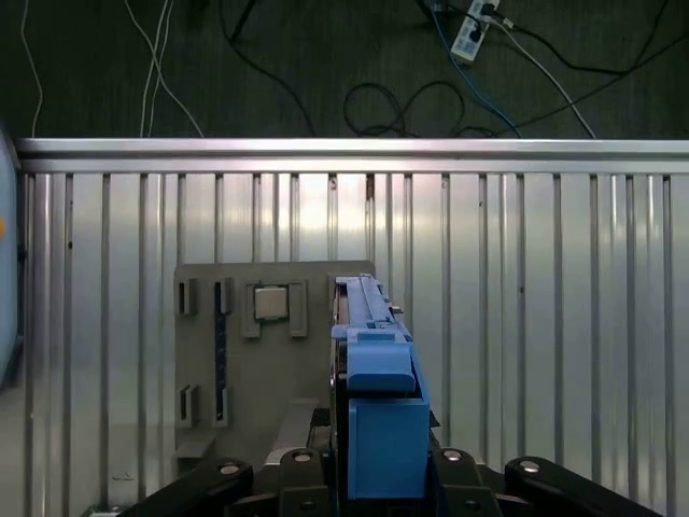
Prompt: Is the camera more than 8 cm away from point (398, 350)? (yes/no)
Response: Yes

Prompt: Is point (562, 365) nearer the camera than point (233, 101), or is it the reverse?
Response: Point (562, 365)

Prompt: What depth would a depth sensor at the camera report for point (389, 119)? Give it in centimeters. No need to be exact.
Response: 130 cm

